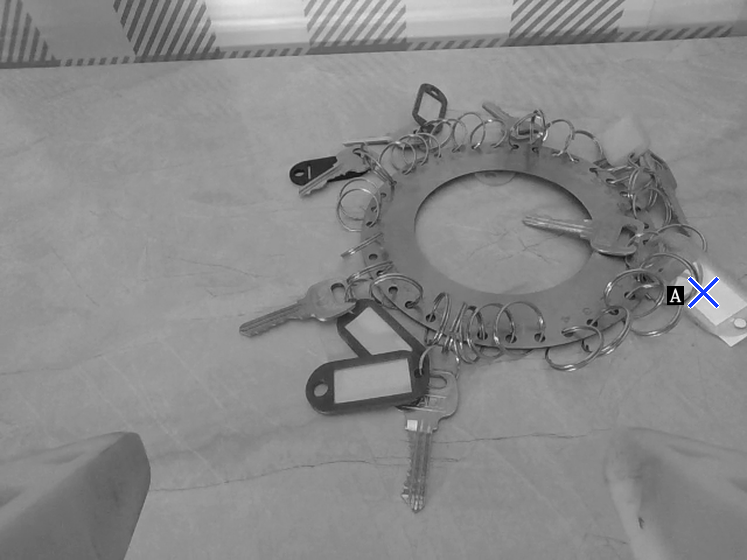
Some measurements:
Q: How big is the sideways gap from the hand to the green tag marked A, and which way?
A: Right 5.2 inches.
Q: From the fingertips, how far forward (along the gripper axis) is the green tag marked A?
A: 3.7 inches.
